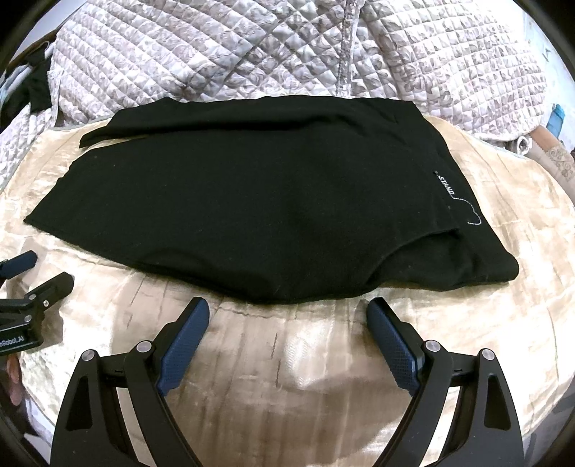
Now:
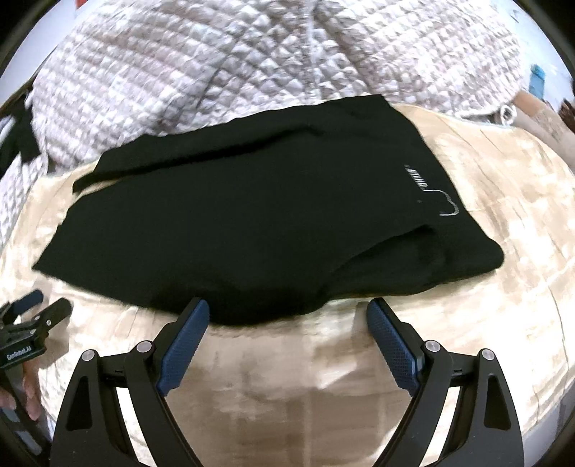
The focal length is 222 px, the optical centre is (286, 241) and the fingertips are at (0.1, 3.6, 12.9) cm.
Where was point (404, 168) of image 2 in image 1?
[434, 174]
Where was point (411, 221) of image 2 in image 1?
[443, 224]
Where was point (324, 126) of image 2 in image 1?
[354, 120]
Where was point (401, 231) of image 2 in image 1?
[435, 231]
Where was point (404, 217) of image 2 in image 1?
[437, 219]
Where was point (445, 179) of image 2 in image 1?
[469, 192]
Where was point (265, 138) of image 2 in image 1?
[294, 120]
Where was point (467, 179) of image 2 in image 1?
[486, 197]
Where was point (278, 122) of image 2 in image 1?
[308, 107]
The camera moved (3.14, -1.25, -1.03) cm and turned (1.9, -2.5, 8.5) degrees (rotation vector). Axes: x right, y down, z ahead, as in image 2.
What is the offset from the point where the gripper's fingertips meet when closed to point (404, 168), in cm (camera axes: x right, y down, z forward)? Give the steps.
In image 1: (434, 174)
Lens distortion: too large to triangulate
Depth by eye ≈ 18.8 cm
Right of the camera ≈ 11.7 cm
Down from the camera ≈ -7.2 cm
From the fingertips = (right, down, depth) - fingertips = (11.7, -7.2, 18.8) - (0.1, 3.6, 12.9) = (11.6, -10.8, 5.9) cm
Would closing now pinch that exact spot? no
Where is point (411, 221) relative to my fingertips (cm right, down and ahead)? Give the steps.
In image 1: (443, 224)
Lens distortion: too large to triangulate
Depth by eye ≈ 13.6 cm
Right of the camera ≈ 8.7 cm
Down from the camera ≈ -1.3 cm
From the fingertips = (right, down, depth) - fingertips = (8.7, -1.3, 13.6) - (0.1, 3.6, 12.9) = (8.6, -4.9, 0.7) cm
Would closing now pinch that exact spot? no
